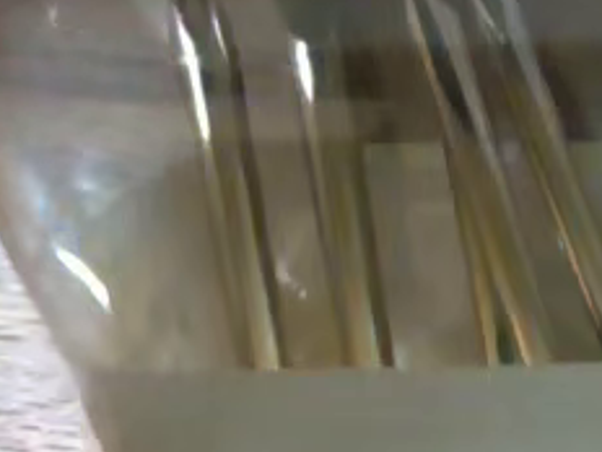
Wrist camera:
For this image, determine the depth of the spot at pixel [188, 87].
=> About 0.094 m.
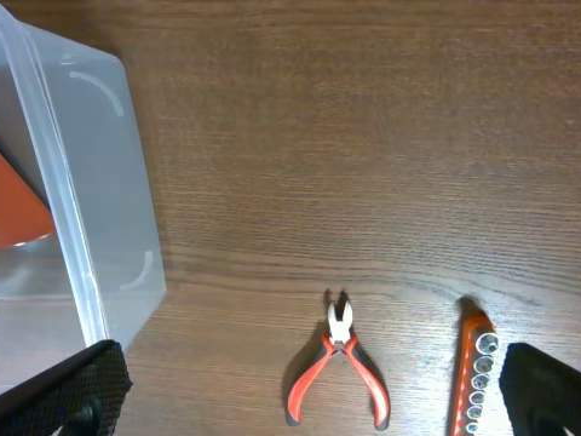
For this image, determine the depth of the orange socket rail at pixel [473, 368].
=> About 0.254 m.
